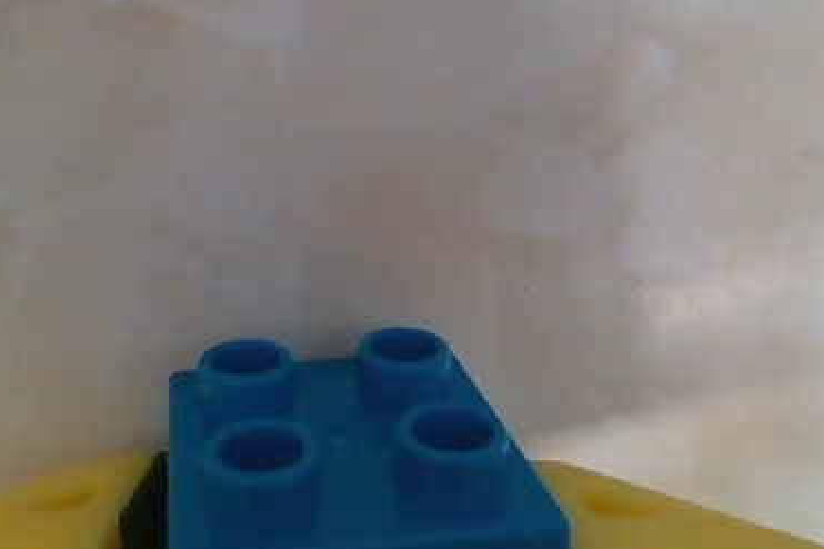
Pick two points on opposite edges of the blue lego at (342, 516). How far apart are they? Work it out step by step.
Physical size ≈ 3.2 cm
Opposite edges: (169, 516), (565, 516)
Size in pixels = 565 − 169 = 396 px
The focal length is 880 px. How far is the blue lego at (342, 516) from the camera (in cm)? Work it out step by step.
Depth = focal length × physical size ÷ size in pixels = 880 × 3.2 ÷ 396 = 7.1 cm
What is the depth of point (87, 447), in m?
0.093
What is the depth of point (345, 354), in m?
0.097
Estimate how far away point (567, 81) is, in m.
0.094
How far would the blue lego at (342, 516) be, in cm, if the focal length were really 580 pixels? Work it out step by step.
Depth = focal length × physical size ÷ size in pixels = 580 × 3.2 ÷ 396 = 4.7 cm
